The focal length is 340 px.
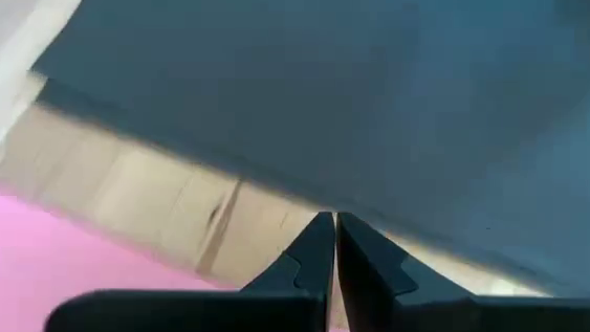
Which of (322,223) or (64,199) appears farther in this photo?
(64,199)

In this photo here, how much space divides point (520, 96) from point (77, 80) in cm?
19.4

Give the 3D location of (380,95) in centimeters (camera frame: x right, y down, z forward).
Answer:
(3.8, -3.1, 14.7)

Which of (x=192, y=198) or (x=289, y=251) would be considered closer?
(x=289, y=251)

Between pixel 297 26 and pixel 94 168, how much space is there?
100mm

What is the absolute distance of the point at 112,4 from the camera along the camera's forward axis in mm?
141

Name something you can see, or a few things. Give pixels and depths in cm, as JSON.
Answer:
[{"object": "pink sheet", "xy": [29, 271], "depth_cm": 11.4}]

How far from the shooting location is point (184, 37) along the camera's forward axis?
14.3 centimetres

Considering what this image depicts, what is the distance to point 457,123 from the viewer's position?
0.150m

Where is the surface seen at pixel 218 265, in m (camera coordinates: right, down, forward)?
(-0.027, 0.036, 0.123)

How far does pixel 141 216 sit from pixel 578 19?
237 mm

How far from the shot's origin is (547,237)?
0.471 ft

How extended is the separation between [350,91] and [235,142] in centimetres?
5.4

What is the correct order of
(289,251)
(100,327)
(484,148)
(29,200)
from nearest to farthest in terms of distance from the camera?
(100,327) → (289,251) → (29,200) → (484,148)

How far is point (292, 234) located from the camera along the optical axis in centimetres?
12.9

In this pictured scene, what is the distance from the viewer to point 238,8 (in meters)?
0.149

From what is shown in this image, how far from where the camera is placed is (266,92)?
0.140 meters

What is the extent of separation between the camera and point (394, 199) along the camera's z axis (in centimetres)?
13.7
